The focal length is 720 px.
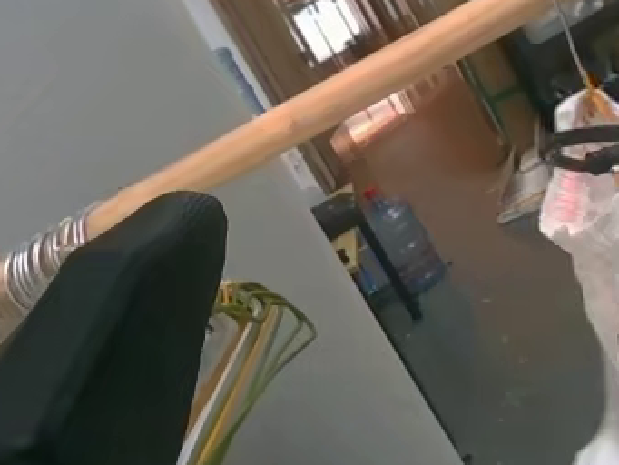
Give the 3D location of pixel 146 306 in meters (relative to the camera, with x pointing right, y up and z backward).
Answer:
(-0.017, -0.007, -0.078)

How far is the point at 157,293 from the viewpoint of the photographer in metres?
0.08

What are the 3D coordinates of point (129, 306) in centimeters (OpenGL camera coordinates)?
(-1.7, -0.7, -7.5)

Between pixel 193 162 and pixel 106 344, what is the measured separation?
1.067ft

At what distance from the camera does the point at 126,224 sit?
0.09 metres

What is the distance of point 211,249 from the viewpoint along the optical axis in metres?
0.10

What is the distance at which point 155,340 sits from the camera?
0.263ft

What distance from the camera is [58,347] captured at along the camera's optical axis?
0.07 meters

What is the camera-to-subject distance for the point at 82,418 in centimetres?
7.0

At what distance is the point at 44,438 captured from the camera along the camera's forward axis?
0.216ft

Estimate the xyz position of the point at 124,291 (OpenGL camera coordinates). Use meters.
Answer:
(-0.018, -0.006, -0.075)

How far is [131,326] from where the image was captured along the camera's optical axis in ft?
0.24

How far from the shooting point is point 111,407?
73mm

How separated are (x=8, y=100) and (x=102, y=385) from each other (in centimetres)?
67.4
